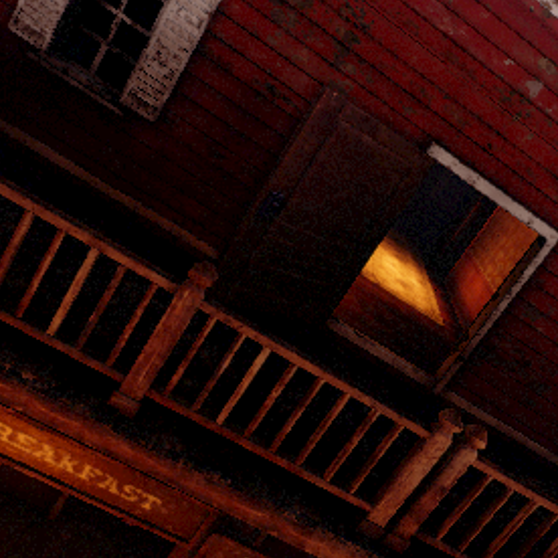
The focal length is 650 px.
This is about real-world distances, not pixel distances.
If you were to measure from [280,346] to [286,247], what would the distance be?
234 cm

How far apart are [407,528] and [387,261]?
7761 mm

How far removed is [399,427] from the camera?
4253mm

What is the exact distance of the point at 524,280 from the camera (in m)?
6.85

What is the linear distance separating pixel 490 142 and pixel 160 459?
14.9 ft

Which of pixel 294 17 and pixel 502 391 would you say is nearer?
pixel 294 17

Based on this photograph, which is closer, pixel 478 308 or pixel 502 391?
pixel 502 391

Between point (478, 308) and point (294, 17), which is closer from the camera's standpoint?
point (294, 17)

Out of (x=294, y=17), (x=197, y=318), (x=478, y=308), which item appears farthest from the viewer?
(x=478, y=308)

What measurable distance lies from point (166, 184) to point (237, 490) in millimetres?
3808

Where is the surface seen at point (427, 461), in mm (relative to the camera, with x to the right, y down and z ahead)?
(1034, 1267, 4261)

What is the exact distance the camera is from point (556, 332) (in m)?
7.09

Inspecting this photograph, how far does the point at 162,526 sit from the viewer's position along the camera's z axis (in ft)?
15.0

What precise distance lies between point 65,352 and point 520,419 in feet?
17.8

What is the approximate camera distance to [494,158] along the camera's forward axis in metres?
6.65

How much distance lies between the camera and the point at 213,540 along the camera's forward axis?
176 inches

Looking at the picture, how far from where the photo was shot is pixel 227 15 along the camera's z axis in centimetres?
662

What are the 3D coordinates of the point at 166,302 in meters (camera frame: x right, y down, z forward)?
(-0.92, 0.23, 6.05)

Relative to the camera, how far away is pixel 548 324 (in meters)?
7.08

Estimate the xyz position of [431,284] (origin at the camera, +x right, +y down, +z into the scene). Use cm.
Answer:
(310, 12, 1260)

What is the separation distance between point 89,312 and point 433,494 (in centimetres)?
290

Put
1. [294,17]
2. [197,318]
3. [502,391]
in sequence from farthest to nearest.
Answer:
[502,391]
[294,17]
[197,318]

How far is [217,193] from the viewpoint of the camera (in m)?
7.15
